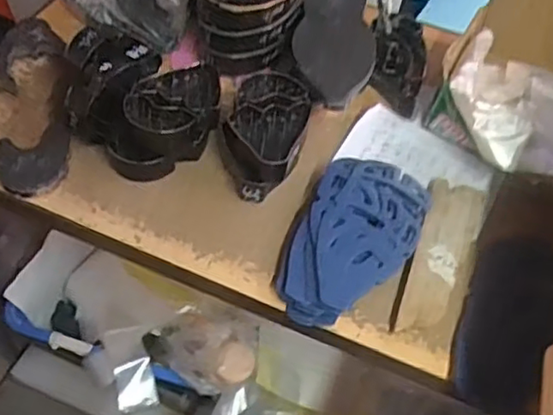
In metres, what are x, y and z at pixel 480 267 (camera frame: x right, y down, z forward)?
(0.259, 0.077, 0.819)

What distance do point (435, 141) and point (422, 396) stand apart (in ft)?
1.401

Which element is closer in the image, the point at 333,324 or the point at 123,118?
the point at 333,324

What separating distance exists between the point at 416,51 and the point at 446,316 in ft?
1.361

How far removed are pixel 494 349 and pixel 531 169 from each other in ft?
0.763

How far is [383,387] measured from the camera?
3.618 ft

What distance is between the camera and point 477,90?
93.0 centimetres

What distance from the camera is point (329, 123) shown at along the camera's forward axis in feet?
2.922

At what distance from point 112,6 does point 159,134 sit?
263mm

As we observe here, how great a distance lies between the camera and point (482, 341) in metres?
0.802

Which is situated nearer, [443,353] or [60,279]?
[443,353]

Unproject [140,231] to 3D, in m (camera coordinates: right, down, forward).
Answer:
(-0.159, 0.028, 0.754)

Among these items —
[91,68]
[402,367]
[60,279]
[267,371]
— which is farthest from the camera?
[60,279]

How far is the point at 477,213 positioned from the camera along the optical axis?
790 mm

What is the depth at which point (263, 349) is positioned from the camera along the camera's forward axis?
3.409 ft

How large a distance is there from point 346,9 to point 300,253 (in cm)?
40.4

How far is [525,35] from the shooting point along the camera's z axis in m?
0.991

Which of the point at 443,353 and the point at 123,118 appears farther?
the point at 123,118

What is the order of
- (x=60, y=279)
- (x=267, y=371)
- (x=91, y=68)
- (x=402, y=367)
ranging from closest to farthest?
(x=402, y=367) < (x=91, y=68) < (x=267, y=371) < (x=60, y=279)

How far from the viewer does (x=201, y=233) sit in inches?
30.08

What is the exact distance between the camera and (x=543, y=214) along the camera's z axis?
80.4cm

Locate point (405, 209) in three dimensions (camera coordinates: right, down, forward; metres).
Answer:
(0.154, 0.003, 0.768)

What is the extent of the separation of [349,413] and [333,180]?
48.2 centimetres
